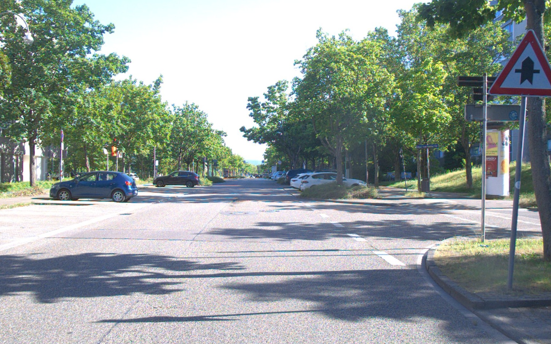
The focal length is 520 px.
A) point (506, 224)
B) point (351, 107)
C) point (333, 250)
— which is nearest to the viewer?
point (333, 250)

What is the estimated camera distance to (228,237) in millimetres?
11864

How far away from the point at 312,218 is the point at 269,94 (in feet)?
168

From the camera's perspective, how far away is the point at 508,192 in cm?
2862

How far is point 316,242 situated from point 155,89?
38.8 m

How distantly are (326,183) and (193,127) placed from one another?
47.8 metres

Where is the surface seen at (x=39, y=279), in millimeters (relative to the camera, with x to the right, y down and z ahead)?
(-3318, 1444, 7289)

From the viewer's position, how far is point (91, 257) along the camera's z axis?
914 cm

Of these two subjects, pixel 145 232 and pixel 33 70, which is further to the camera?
pixel 33 70

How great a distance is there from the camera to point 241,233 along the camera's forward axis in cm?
1255

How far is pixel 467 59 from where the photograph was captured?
34.1m

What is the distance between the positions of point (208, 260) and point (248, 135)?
57.2 metres

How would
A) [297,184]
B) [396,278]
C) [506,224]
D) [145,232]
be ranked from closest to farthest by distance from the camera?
1. [396,278]
2. [145,232]
3. [506,224]
4. [297,184]

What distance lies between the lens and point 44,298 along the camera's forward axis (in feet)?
20.2

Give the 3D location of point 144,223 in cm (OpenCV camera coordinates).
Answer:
(-387, 144, 1525)

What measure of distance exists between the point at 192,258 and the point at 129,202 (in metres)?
17.3

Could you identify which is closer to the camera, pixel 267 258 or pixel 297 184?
pixel 267 258

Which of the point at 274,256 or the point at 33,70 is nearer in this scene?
the point at 274,256

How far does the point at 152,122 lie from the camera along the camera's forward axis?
4366 cm

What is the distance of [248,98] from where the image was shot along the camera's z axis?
6564 centimetres

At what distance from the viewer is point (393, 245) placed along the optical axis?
10.9 metres

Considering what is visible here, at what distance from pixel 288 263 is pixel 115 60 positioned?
21239 millimetres

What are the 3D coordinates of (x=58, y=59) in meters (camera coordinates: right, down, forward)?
(-10.28, -5.10, 24.50)
